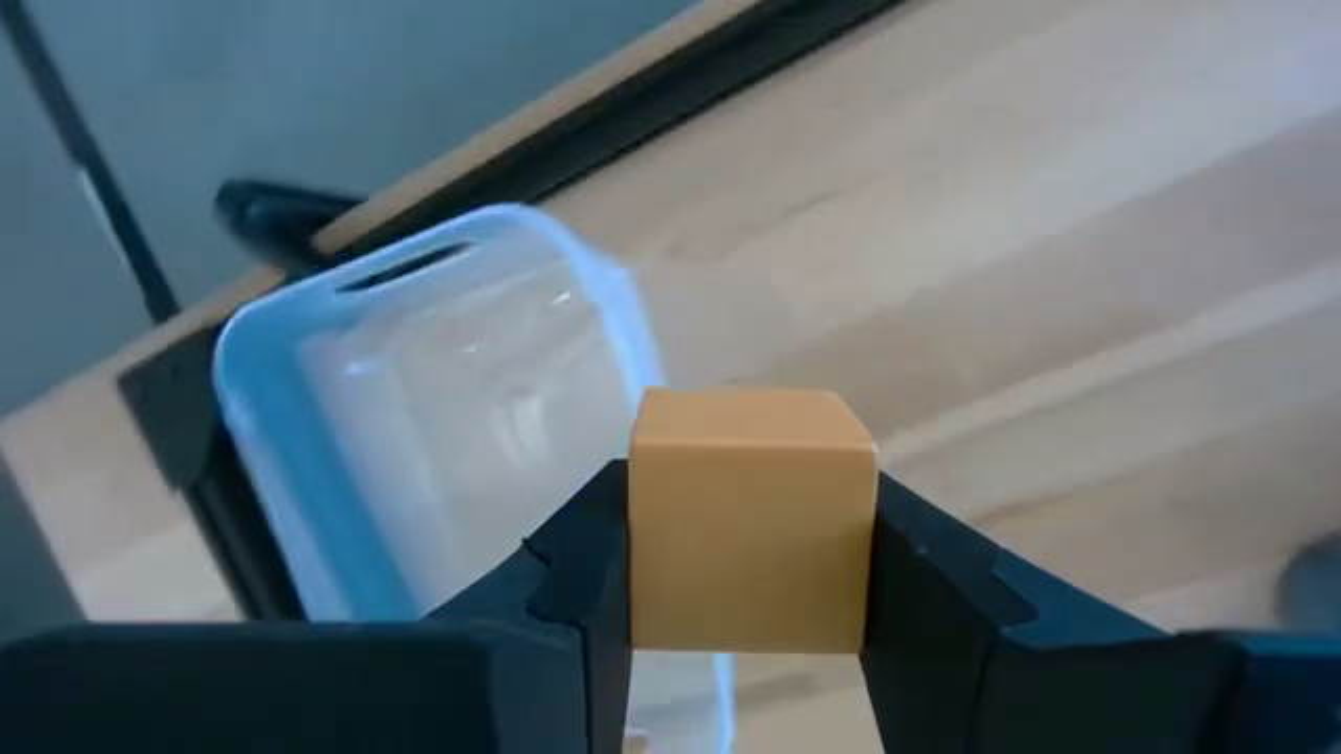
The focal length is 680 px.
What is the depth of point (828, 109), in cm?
26.7
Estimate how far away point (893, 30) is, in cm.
25.8
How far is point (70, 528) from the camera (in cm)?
36.4
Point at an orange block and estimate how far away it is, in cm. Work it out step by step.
Pixel: (751, 516)
Edges: (626, 519), (871, 523)
Size in pixels = √((871 − 626)² + (523 − 519)²) = 245 px
Physical size ≈ 3.1 cm
Depth = focal length × physical size / size in pixels = 680 × 3.1 / 245 = 8.6 cm
